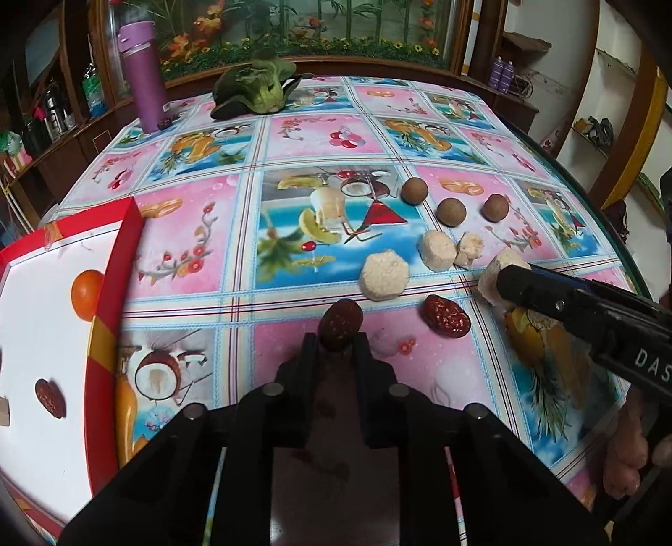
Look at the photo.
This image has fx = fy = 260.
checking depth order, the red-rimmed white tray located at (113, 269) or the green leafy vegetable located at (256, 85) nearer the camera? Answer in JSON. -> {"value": "red-rimmed white tray"}
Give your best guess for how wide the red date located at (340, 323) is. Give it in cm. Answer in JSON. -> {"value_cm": 1.8}
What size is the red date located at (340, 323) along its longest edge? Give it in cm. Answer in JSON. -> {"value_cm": 2.7}
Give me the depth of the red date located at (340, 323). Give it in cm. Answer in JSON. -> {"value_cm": 11.9}
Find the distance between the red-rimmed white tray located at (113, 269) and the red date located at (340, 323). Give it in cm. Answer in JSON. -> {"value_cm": 14.5}
